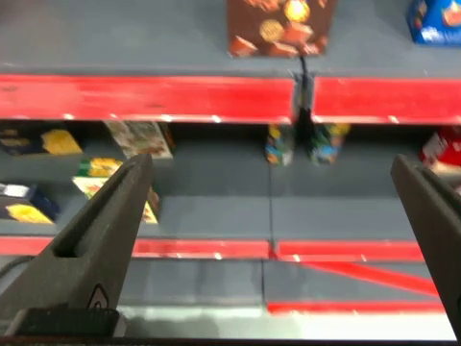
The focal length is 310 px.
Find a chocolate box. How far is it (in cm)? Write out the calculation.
Pixel: (278, 28)
Edges: (228, 28), (329, 28)
Size in pixels = 329 - 228 = 101 px
Real size ≈ 8.9 cm
Depth = focal length × real size / size in pixels = 310 × 8.9 / 101 = 27.3 cm
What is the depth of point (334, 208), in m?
0.629
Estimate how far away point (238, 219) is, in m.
0.613
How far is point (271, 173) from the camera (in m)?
0.668
